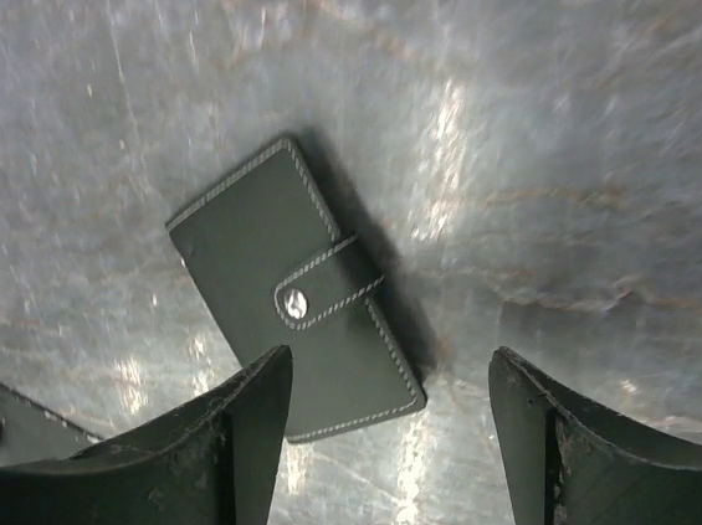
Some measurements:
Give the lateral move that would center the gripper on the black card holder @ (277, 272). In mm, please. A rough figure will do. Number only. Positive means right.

-40

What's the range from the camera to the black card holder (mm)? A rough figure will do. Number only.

176

